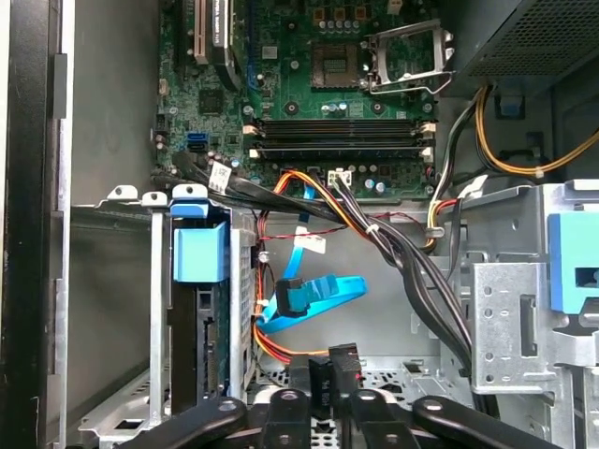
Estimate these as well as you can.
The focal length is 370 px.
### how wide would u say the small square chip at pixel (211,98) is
22 millimeters.

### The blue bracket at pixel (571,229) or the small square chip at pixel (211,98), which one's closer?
The blue bracket.

